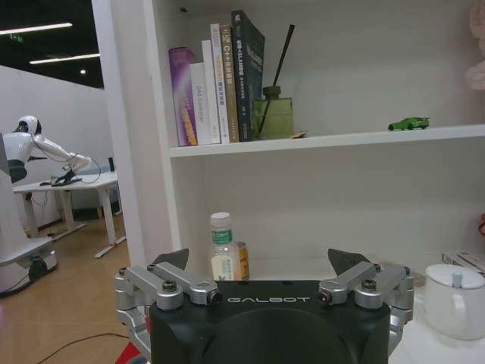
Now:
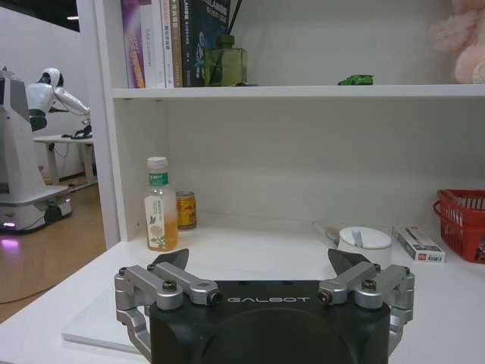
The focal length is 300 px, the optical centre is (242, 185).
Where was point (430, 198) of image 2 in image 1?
[472, 221]
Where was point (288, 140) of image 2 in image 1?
[329, 180]
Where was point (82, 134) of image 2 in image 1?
[63, 180]
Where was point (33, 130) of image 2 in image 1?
[13, 181]
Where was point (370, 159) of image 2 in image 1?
[411, 191]
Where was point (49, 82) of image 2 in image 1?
[27, 130]
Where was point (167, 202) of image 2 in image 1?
[234, 259]
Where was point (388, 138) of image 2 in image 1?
[426, 169]
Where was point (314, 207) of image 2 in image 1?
[359, 242]
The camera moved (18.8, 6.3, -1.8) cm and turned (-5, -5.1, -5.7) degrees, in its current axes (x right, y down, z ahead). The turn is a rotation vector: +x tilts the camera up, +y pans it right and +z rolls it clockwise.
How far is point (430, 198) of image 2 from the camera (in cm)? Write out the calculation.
In image 1: (472, 221)
Lens distortion: small
With the camera's turn undone = (472, 221) rotated by (5, 5.1, 5.7) degrees = (511, 222)
Shift in x = 511 - 430 = 81 px
Pixels from centre = 511 - 242 = 269 px
Depth = (focal length × move right - pixels from centre × move ahead) / shift = (300 × 18.8 - 269 × (-1.8)) / 81 = (5640 - (-484.2)) / 81 = 6124.2 / 81 = 75.6 cm
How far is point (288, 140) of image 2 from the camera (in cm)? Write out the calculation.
In image 1: (329, 180)
Lens distortion: small
With the camera's turn undone = (329, 180) rotated by (5, 5.1, 5.7) degrees = (361, 164)
Shift in x = 361 - 288 = 73 px
Pixels from centre = 361 - 242 = 119 px
Depth = (focal length × move right - pixels from centre × move ahead) / shift = (300 × 18.8 - 119 × (-1.8)) / 73 = (5640 - (-214.2)) / 73 = 5854.2 / 73 = 80.2 cm
